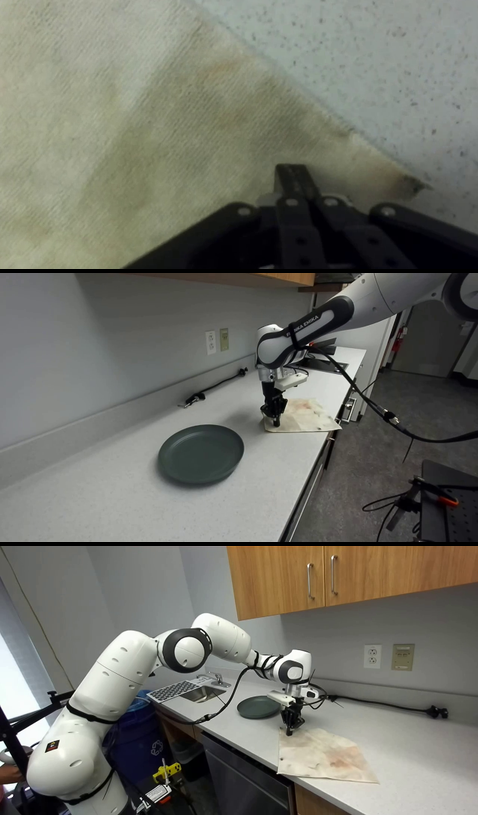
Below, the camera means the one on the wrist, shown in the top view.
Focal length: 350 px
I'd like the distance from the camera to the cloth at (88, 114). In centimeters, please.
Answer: 16 cm, roughly.
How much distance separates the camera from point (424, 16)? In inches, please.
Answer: Its depth is about 7 in.
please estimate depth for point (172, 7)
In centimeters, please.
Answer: Estimated at 16 cm.
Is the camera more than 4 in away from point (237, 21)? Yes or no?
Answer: yes
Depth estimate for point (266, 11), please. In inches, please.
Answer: Point (266, 11) sits about 7 in away.
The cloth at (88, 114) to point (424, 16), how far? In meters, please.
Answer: 0.17 m
